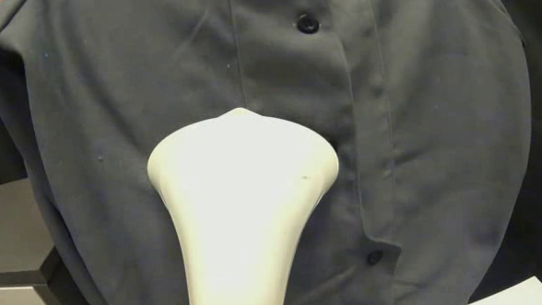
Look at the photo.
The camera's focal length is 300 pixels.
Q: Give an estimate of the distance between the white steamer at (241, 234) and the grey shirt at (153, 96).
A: around 123 millimetres
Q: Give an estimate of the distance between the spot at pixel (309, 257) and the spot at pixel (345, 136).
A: around 109 millimetres
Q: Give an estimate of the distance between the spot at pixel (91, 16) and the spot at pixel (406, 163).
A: around 265 millimetres
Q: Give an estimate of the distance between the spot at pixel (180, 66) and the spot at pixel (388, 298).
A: around 282 millimetres
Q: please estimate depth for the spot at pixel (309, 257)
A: around 217 millimetres
